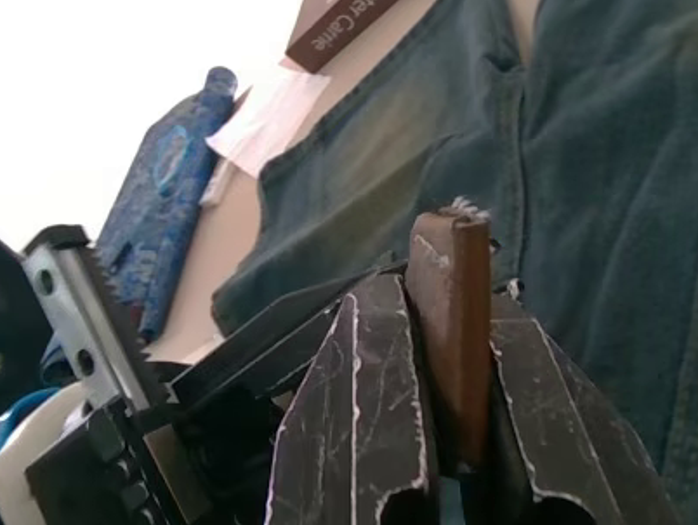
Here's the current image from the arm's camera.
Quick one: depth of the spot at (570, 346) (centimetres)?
25.7 centimetres

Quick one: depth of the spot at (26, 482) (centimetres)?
13.3 centimetres

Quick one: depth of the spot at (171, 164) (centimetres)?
80.9 centimetres

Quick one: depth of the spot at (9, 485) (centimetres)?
13.1 centimetres

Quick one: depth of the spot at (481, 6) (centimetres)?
42.8 centimetres

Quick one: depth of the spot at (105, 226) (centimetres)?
85.6 centimetres

